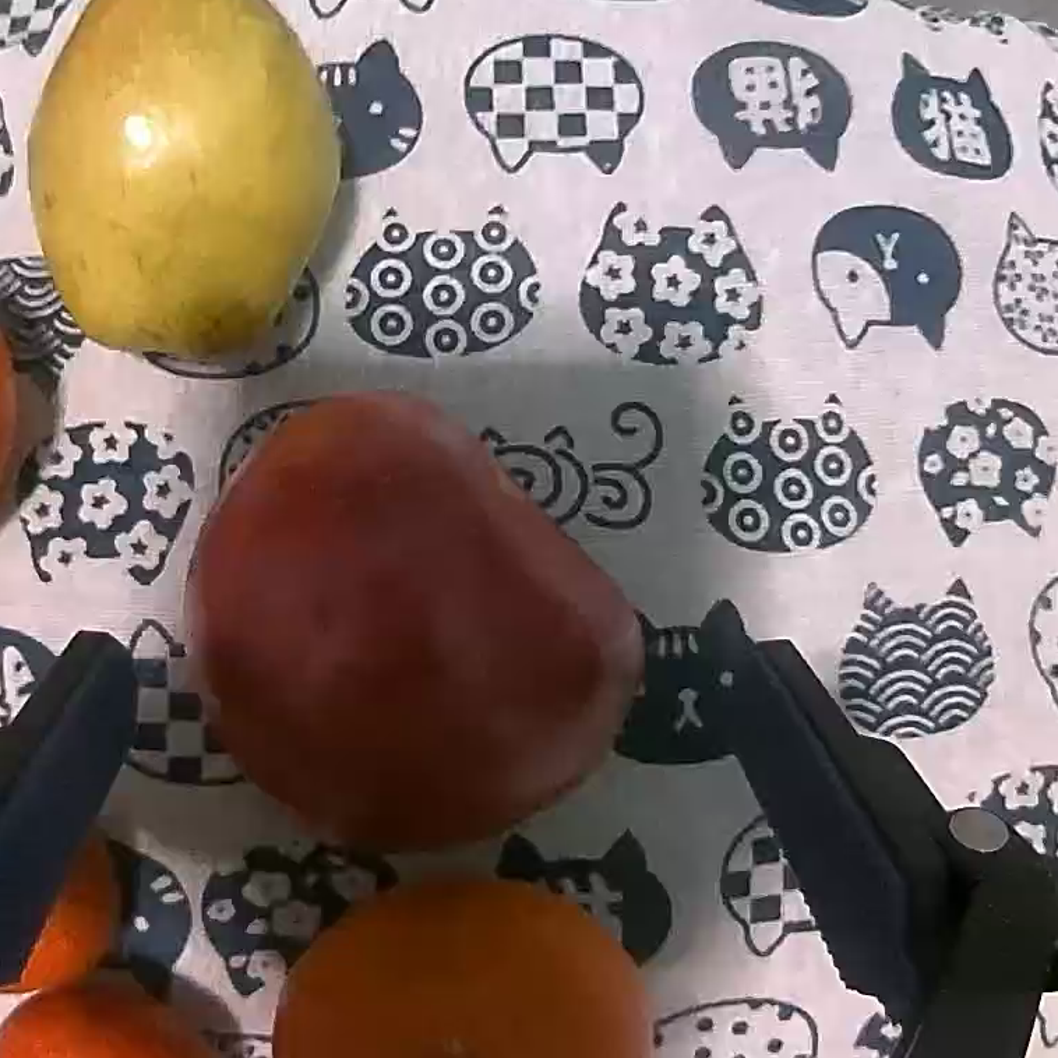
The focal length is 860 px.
**Is the apple small enough across to fit a 10 centimetres opening?**
yes

**Along the viewing direction, how far away is the pear in centimeters? Round it.**
14 centimetres

**ok so the large orange and the table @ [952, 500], which one is further away from the camera in this shot**
the table

